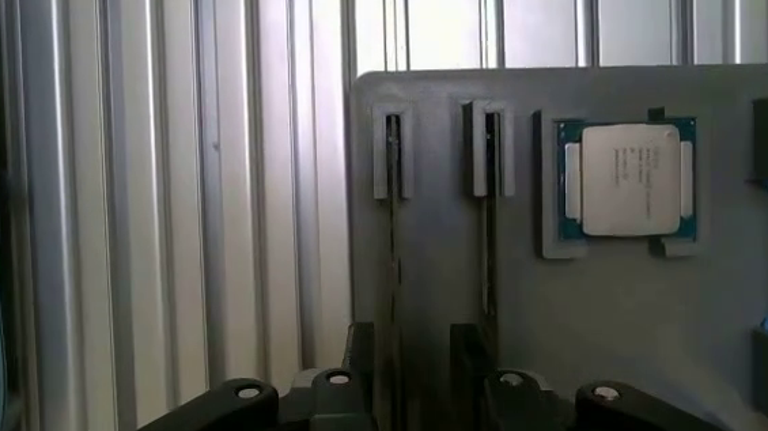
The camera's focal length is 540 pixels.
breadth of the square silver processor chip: 3.7 cm
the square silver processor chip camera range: 20.1 cm
